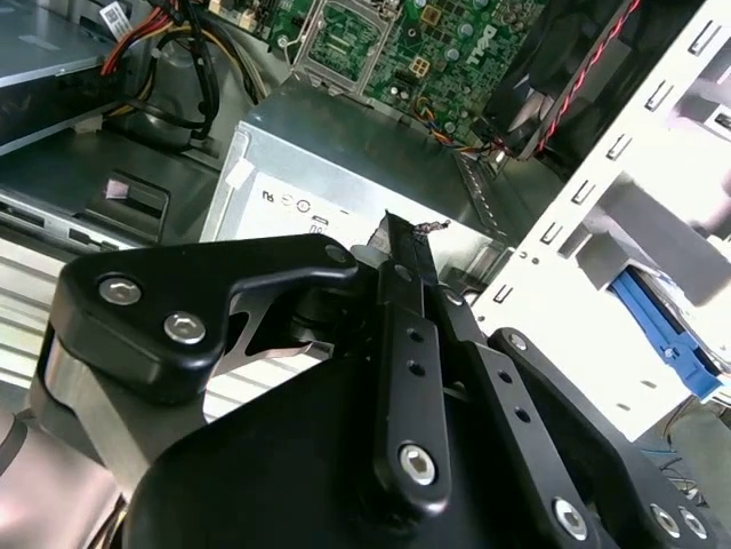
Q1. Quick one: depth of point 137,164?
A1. 0.320 m, roughly.

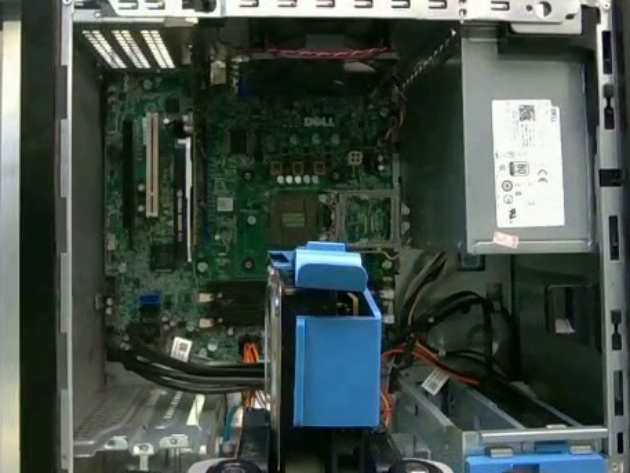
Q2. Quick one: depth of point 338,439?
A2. 0.132 m, roughly.

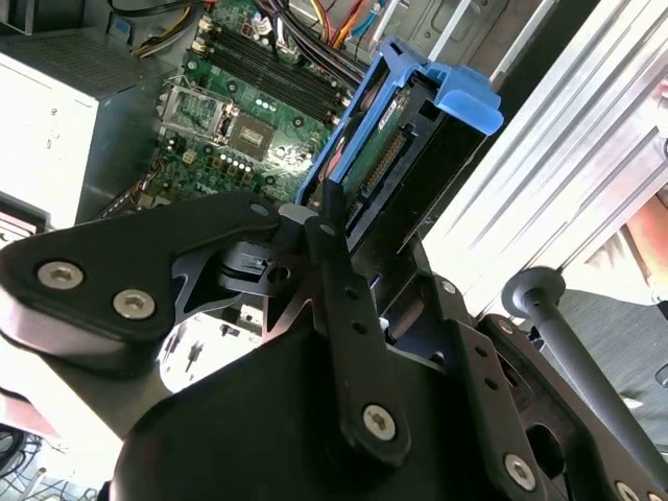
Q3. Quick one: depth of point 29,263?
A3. 0.065 m, roughly.

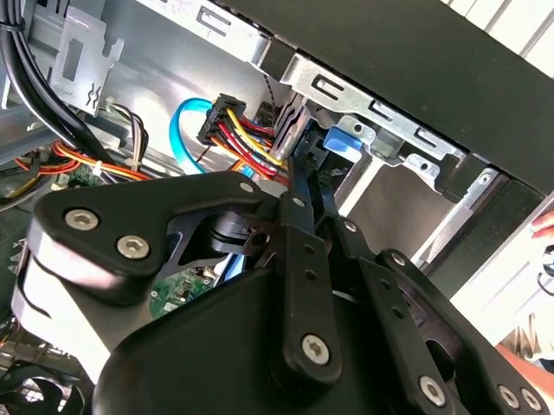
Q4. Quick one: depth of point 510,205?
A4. 0.145 m, roughly.

